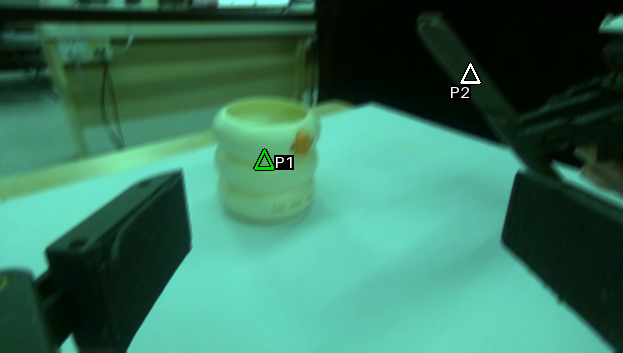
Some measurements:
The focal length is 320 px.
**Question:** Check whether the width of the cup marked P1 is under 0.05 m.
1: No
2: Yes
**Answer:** 1

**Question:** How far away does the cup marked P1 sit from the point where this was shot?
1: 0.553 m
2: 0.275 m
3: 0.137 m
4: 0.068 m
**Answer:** 2

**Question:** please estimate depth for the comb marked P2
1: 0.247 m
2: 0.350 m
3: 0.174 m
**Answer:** 1

